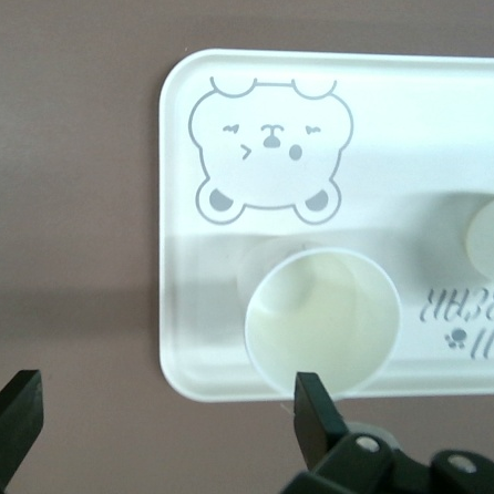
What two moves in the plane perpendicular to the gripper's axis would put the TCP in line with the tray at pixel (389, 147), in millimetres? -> right by 134 millimetres / up by 107 millimetres
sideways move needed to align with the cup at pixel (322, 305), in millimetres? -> right by 96 millimetres
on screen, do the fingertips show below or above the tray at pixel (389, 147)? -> below
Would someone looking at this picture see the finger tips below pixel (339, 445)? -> no
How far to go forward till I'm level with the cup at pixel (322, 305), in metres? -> approximately 0.124 metres
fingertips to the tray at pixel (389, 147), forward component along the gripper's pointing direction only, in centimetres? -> approximately 11.9 centimetres
